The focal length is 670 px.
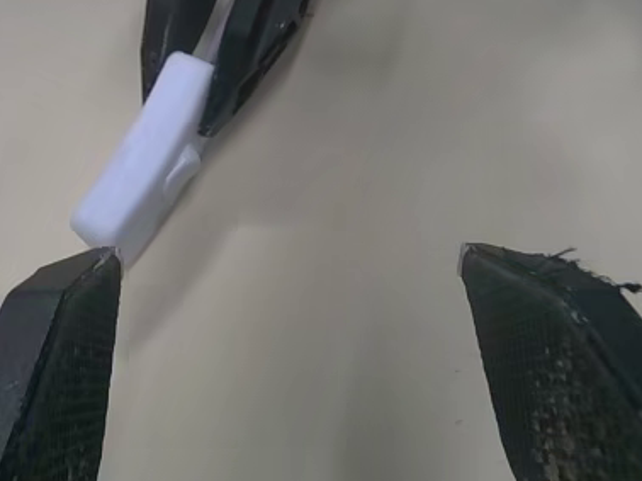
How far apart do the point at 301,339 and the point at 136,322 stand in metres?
0.044

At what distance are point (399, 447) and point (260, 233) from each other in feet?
0.221

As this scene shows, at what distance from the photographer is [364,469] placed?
160 millimetres

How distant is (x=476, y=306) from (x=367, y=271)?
0.080 m

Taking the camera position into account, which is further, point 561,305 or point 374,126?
point 374,126

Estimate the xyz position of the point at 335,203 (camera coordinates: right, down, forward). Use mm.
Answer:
(4, -11, 193)

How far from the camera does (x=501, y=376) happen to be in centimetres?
9.4

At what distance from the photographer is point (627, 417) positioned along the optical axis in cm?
6.8

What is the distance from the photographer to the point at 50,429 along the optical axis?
66 mm

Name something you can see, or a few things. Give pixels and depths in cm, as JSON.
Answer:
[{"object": "switch", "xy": [145, 157], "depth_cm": 17.0}]

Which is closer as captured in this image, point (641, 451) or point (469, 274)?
point (641, 451)

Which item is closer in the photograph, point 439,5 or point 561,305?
point 561,305

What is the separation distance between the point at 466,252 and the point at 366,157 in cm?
9.6

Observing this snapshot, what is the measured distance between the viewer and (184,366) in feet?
0.563

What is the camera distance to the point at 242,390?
16.9cm

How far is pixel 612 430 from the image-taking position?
0.229ft

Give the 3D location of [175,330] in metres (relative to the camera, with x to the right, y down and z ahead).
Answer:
(-0.039, 0.024, 0.176)

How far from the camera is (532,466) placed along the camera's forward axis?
0.084 meters
